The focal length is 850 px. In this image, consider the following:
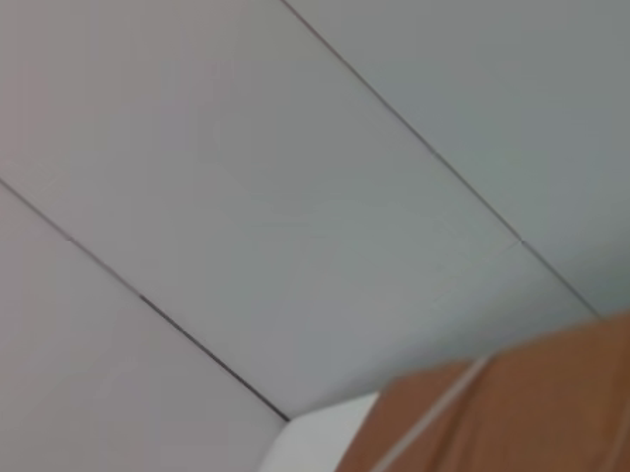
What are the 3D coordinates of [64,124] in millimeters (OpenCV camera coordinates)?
(-236, -105, 819)

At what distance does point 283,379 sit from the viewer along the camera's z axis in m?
0.956

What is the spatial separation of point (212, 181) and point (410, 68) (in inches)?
9.57

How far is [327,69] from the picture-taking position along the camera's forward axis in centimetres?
67.2

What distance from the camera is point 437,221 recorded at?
0.730 meters

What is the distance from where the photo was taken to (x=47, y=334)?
2.926ft

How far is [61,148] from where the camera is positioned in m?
0.842

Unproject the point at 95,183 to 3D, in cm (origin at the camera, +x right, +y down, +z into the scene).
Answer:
(-21.7, -5.2, 85.7)

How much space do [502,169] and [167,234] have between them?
1.188 ft

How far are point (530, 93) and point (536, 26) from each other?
54 mm

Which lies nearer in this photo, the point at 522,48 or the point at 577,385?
the point at 577,385

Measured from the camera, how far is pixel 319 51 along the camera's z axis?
66.4 centimetres

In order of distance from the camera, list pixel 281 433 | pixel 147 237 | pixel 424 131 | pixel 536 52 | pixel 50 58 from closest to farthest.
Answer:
pixel 536 52 → pixel 424 131 → pixel 50 58 → pixel 147 237 → pixel 281 433

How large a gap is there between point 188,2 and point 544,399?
456 millimetres

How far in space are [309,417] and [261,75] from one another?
0.443m

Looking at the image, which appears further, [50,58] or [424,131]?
[50,58]

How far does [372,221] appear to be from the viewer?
0.759 m

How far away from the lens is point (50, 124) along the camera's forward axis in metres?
0.826

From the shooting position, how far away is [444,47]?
2.027 feet

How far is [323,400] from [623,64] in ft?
1.733

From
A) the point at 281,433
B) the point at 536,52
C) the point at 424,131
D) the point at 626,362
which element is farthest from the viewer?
the point at 281,433

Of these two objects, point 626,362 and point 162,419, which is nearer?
point 626,362

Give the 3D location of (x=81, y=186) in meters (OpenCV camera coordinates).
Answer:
(-0.234, -0.050, 0.867)
